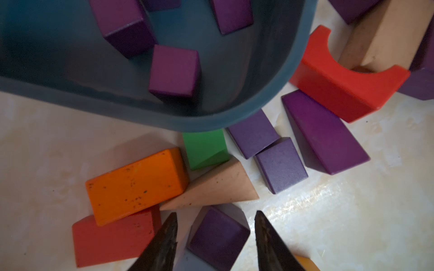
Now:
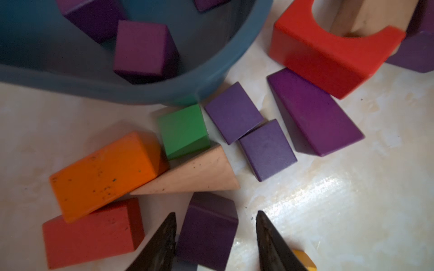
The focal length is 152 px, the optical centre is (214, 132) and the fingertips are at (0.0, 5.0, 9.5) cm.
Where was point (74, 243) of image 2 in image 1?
[102, 244]
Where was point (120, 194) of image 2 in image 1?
[149, 205]
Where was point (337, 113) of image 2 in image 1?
[345, 135]
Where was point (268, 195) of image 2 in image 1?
[278, 206]
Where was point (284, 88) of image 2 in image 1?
[298, 109]
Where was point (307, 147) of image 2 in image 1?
[318, 164]
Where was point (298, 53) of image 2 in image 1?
[312, 79]
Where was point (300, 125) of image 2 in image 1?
[312, 145]
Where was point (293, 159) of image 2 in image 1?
[305, 174]
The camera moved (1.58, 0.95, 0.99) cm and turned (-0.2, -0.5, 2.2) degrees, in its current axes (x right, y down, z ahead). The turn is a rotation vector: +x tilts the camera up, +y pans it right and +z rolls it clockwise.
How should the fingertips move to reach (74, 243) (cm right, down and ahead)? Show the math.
Same point in image 1: (102, 244)
Lens distortion: small
With the camera's turn undone = (102, 244) rotated by (0.2, 0.5, -2.2) degrees = (109, 247)
Disparity in x = 109 - 74 = 35 px
Pixels from centre = 109 - 214 = -105 px
Depth = (focal length * move right - pixels from centre * move ahead) / disparity = (152 * 1.58 - (-105) * 0.99) / 35 = (240.16 - (-103.95)) / 35 = 344.11 / 35 = 9.8 cm
Right of the camera ~ -9.1 cm
Down from the camera ~ 6.8 cm
Offset = (right, down, depth) - fingertips = (-9.1, 6.8, 9.8) - (0.0, 5.0, 9.5) = (-9.1, 1.8, 0.3) cm
Between the fingers? no
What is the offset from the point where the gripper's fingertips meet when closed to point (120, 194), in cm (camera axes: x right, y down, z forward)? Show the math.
Same point in image 1: (149, 205)
Lens distortion: small
With the camera's turn undone = (149, 205) rotated by (0.2, 0.5, -2.2) degrees = (153, 206)
Disparity in x = 153 - 120 = 33 px
Pixels from centre = 153 - 214 = -61 px
Depth = (focal length * move right - pixels from centre * move ahead) / disparity = (152 * 1.58 - (-61) * 0.99) / 33 = (240.16 - (-60.39)) / 33 = 300.55 / 33 = 9.1 cm
Right of the camera ~ -5.6 cm
Down from the camera ~ 3.5 cm
Offset = (right, down, depth) - fingertips = (-5.6, 3.5, 9.1) - (0.0, 5.0, 9.5) = (-5.6, -1.5, -0.4) cm
Between the fingers? no
